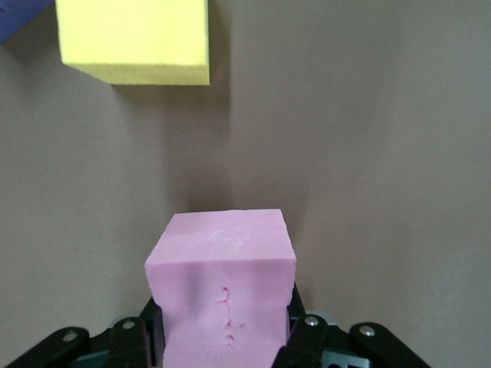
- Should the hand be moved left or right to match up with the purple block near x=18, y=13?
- Left for the purple block near x=18, y=13.
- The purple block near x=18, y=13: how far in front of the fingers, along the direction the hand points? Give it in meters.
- Roughly 0.01m.
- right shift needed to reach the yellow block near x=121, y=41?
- no
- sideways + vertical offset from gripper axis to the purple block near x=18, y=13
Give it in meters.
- Move the gripper 0.11m left and 0.15m up.
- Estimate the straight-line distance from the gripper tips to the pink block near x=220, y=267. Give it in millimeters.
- It's 55mm.
